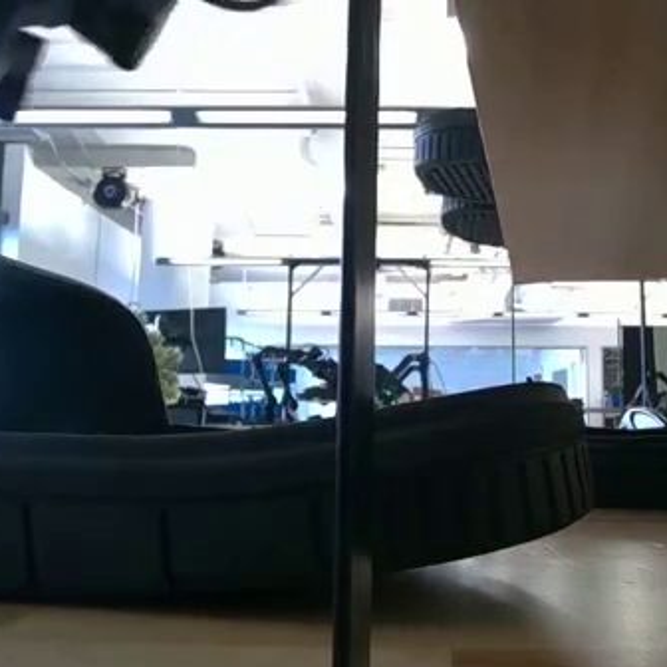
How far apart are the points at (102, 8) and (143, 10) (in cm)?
2.5
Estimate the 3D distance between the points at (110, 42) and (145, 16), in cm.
3.3
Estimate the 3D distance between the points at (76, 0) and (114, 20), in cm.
2.0
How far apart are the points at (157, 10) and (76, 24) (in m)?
0.05
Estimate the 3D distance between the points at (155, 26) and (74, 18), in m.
0.05
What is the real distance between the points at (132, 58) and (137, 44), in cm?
1.4
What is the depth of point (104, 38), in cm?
35.3
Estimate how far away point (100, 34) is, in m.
0.35
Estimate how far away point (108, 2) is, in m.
0.33
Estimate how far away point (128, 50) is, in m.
0.35
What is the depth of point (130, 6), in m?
0.33
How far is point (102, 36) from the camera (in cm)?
35.2
